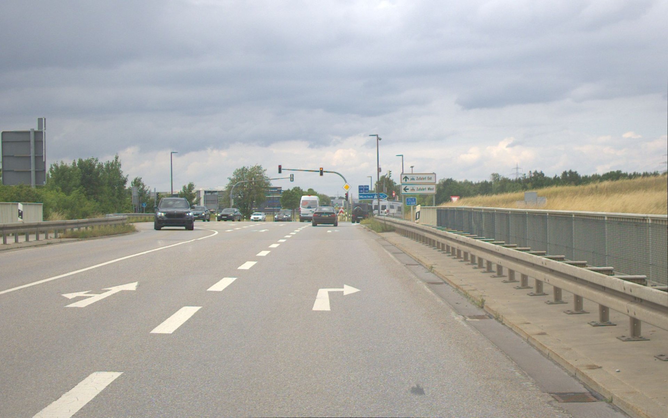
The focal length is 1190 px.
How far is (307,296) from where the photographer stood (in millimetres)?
18905

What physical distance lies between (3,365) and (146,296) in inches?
313

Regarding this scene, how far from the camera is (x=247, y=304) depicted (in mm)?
17503

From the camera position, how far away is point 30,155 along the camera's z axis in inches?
2434

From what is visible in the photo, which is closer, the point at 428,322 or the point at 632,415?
the point at 632,415

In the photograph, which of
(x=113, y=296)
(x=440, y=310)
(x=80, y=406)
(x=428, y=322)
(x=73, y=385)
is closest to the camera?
(x=80, y=406)

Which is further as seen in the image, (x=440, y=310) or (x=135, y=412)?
(x=440, y=310)

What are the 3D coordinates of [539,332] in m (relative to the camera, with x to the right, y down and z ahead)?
(2.29, 1.39, 13.13)

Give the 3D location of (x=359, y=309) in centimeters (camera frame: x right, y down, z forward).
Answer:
(39, 146, 1682)

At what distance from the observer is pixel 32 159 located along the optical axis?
61776 mm

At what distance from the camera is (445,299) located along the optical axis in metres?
18.6

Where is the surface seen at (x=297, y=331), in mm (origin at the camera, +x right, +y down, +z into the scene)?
(-401, 1458, 13800)

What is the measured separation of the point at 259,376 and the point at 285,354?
1457 mm

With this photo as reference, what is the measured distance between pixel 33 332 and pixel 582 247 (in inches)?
355

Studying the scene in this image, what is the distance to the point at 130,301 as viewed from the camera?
1785 centimetres

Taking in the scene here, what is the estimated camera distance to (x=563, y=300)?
1529 centimetres

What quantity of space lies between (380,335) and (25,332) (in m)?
4.02

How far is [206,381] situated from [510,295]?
8874 millimetres

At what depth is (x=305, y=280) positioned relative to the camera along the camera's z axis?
74.1 ft

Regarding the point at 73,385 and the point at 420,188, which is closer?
the point at 73,385

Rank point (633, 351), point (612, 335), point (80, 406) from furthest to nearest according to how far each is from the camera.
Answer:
point (612, 335) → point (633, 351) → point (80, 406)

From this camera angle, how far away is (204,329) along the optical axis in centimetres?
1407

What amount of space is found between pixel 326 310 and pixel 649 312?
7.04 m
